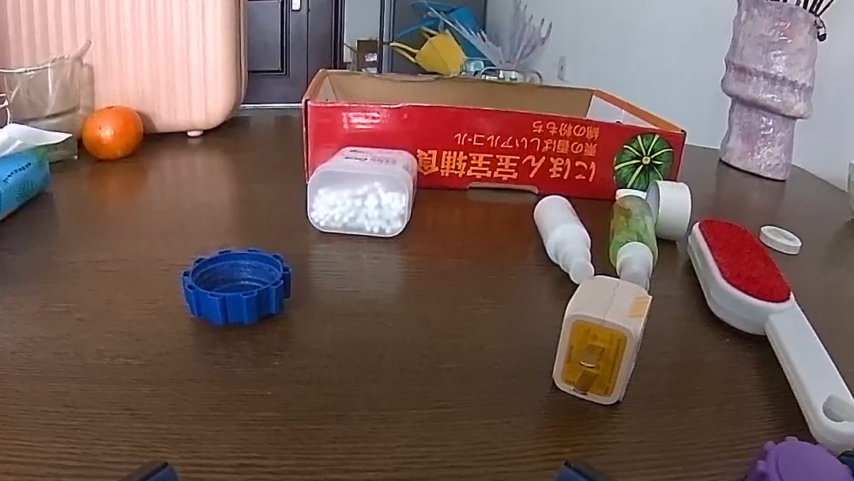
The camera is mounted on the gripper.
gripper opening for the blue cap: 5.2 cm
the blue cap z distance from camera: 29.5 cm
